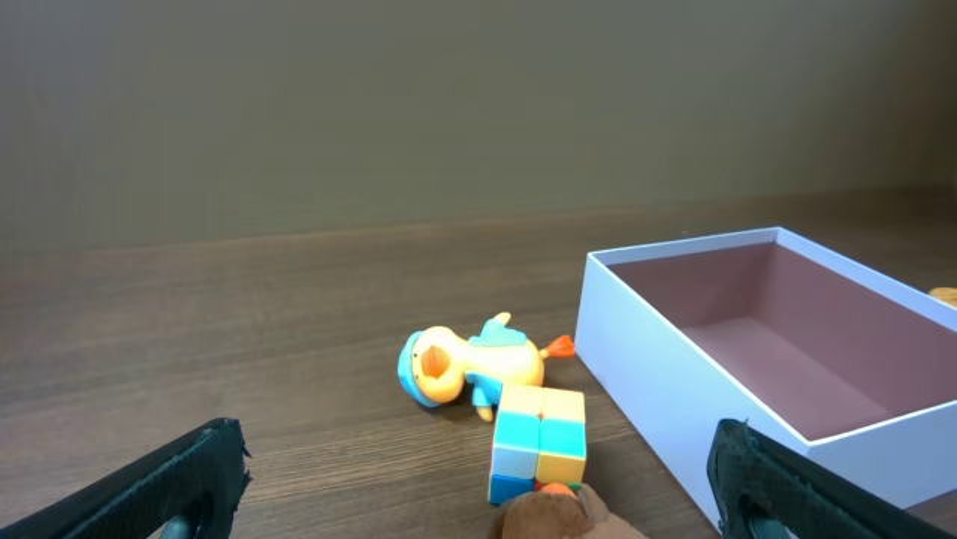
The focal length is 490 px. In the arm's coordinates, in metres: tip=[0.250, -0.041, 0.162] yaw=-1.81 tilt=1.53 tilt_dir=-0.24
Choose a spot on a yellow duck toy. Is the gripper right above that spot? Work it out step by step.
Yellow duck toy: at (494, 360)
Where the gripper would land: below the picture
Offset right in the picture ≈ 0.013 m
Offset up in the picture ≈ 0.191 m
Picture right, in the arm's axes = (cos(yaw), sin(yaw)) = (cos(-1.81), sin(-1.81)) = (-0.237, -0.972)
Picture up, in the arm's axes = (-sin(yaw), cos(yaw)) = (0.972, -0.237)
Move = offset right × picture right + offset up × picture up = 0.013 × (-0.237, -0.972) + 0.191 × (0.972, -0.237) = (0.183, -0.058) m
Target = tip + move = (0.250, -0.041) + (0.183, -0.058) = (0.433, -0.099) m
Length of the move = √(0.183² + (-0.058)²) = 0.192 m
Lined up (within 0.02 m)? 0.192 ≥ 0.02, so no
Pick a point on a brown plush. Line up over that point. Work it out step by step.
Brown plush: at (543, 515)
Where the gripper would land: below the picture
Offset right in the picture ≈ 0.031 m
Offset up in the picture ≈ 0.064 m
Picture right, in the arm's axes = (cos(yaw), sin(yaw)) = (cos(-1.81), sin(-1.81)) = (-0.237, -0.972)
Picture up, in the arm's axes = (-sin(yaw), cos(yaw)) = (0.972, -0.237)
Move = offset right × picture right + offset up × picture up = 0.031 × (-0.237, -0.972) + 0.064 × (0.972, -0.237) = (0.055, -0.045) m
Target = tip + move = (0.250, -0.041) + (0.055, -0.045) = (0.305, -0.086) m
Length of the move = √(0.055² + (-0.045)²) = 0.071 m
Lined up already (within 0.02 m)? 0.071 ≥ 0.02, so no
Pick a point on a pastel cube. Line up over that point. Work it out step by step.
Pastel cube: at (562, 403)
Where the gripper would land: below the picture
Offset right in the picture ≈ 0.052 m
Offset up in the picture ≈ 0.144 m
Picture right, in the arm's axes = (cos(yaw), sin(yaw)) = (cos(-1.81), sin(-1.81)) = (-0.237, -0.972)
Picture up, in the arm's axes = (-sin(yaw), cos(yaw)) = (0.972, -0.237)
Move = offset right × picture right + offset up × picture up = 0.052 × (-0.237, -0.972) + 0.144 × (0.972, -0.237) = (0.128, -0.085) m
Target = tip + move = (0.250, -0.041) + (0.128, -0.085) = (0.378, -0.126) m
Length of the move = √(0.128² + (-0.085)²) = 0.154 m
Lined up already (within 0.02 m)? 0.154 ≥ 0.02, so no
